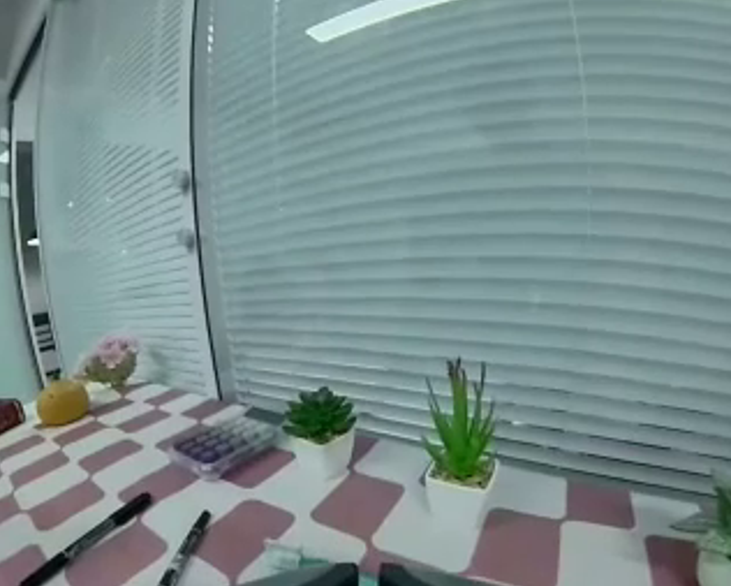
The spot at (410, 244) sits 39.6 cm from the camera.
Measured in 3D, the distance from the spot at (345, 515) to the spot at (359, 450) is 11.3 cm.
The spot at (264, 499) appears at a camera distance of 27.5 cm.
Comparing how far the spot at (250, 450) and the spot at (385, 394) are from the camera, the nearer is the spot at (250, 450).
